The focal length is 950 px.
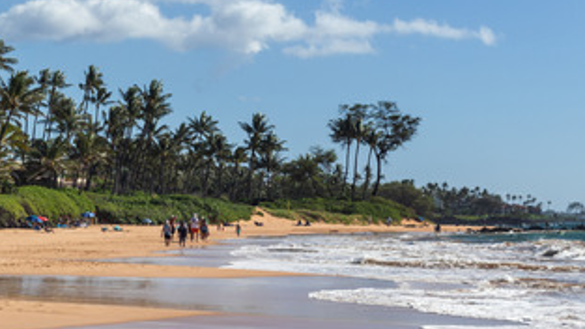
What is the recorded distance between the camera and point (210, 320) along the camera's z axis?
1568cm

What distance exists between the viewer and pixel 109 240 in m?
55.5

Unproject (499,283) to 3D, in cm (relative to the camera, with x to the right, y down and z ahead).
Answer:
(583, 331, 2765)

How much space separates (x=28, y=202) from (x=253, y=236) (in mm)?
18730

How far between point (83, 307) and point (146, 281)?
26.5ft

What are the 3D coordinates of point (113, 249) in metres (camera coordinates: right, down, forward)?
(-8.44, 3.96, 44.35)

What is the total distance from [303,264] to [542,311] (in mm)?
18191

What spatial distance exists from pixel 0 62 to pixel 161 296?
57.5 m

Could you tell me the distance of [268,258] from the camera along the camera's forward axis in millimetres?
40787

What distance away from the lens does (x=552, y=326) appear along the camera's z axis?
1632 centimetres

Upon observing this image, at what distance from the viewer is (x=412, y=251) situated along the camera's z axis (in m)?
52.6

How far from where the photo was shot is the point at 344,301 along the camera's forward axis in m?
20.3

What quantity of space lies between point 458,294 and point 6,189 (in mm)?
57057

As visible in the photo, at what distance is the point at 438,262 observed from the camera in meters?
39.4

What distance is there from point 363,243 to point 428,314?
4797 cm

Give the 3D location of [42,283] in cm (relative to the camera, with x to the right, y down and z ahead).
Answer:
(-603, 284, 2268)

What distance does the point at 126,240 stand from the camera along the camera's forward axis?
56.7m

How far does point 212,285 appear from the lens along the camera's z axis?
24.5 m
